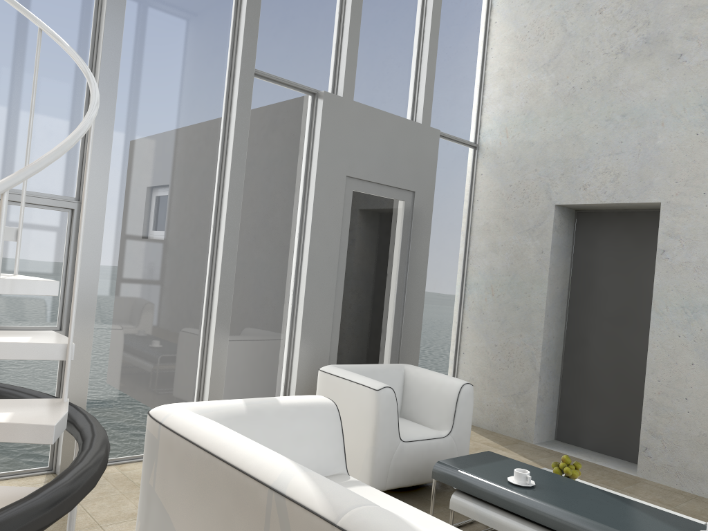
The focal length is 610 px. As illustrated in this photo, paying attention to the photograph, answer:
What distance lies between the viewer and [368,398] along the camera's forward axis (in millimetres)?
3610

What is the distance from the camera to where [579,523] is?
2.62 meters

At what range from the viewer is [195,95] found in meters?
4.11

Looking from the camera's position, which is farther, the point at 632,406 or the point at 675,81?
the point at 632,406

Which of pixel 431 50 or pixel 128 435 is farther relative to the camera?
pixel 431 50

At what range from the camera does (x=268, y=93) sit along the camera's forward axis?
448cm

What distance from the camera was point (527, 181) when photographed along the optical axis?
221 inches

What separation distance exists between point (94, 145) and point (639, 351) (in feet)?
14.4

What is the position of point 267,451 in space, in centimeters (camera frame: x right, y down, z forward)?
(-29, 63, 209)

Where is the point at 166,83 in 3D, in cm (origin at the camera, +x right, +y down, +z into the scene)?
(-121, -118, 397)

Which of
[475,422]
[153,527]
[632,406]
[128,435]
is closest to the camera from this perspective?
[153,527]

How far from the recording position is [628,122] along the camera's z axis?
494 centimetres

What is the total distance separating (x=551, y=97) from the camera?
548 cm

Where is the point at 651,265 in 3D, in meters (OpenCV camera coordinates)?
(2.45, 0.00, 5.05)

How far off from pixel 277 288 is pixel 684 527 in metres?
2.97

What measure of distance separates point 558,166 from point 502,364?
6.03 feet

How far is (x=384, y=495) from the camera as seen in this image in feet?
8.87

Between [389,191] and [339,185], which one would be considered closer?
[339,185]

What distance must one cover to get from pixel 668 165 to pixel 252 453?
404cm

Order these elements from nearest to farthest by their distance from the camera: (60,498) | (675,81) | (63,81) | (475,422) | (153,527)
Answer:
(60,498) → (153,527) → (63,81) → (675,81) → (475,422)

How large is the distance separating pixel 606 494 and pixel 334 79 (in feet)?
11.4

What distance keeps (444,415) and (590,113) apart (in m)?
2.93

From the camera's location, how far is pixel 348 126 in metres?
4.85
